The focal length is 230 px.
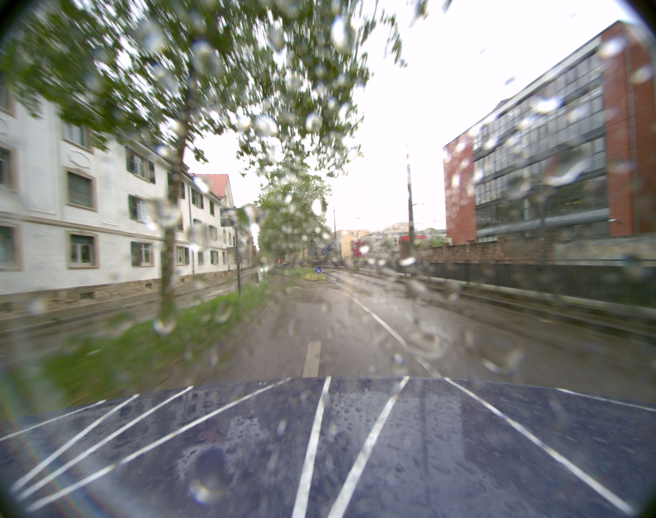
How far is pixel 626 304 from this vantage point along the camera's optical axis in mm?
4302

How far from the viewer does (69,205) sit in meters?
10.9

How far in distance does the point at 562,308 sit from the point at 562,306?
0.75ft

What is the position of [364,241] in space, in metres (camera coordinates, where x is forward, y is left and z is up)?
(64.08, -9.90, 5.70)

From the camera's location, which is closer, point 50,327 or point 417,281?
point 50,327

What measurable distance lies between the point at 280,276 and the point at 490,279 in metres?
25.7

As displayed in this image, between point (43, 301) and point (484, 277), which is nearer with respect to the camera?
point (484, 277)

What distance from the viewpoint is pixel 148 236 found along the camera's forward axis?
16.0 metres

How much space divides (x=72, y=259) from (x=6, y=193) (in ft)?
12.3

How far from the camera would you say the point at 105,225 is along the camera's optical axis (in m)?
12.5

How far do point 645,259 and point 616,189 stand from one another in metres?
11.5

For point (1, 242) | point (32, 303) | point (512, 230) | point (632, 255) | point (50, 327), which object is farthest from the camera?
point (512, 230)

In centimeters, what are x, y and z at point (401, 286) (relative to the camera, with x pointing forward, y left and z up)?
(1317, -411, -143)

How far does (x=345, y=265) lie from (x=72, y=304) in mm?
27761

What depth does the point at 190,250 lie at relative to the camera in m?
21.5

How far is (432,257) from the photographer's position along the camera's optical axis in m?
28.3

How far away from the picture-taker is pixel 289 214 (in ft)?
95.5

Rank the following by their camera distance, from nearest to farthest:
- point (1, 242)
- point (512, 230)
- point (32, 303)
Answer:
point (1, 242)
point (32, 303)
point (512, 230)

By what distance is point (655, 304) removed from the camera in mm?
3929

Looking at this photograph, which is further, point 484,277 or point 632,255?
point 632,255

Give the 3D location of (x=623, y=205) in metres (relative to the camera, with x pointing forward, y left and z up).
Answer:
(16.91, -21.62, 4.11)

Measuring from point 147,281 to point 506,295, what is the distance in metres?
19.7

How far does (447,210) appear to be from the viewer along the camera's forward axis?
34814mm
